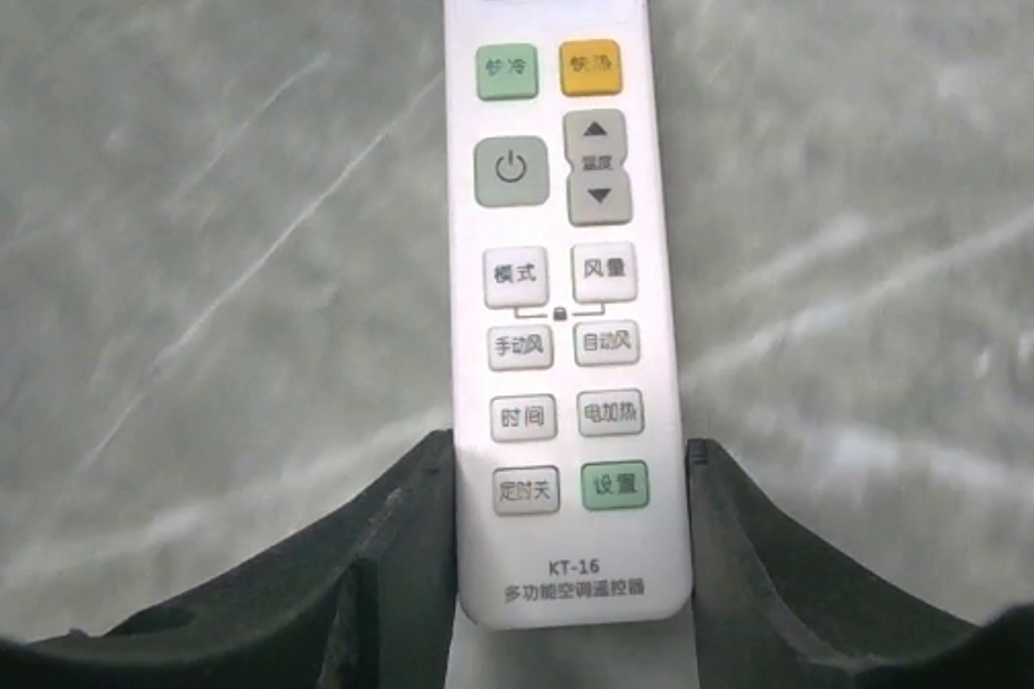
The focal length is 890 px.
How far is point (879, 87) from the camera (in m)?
0.178
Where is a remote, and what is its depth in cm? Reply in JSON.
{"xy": [571, 501], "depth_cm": 13.2}
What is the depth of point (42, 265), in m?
0.181
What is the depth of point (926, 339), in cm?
17.2
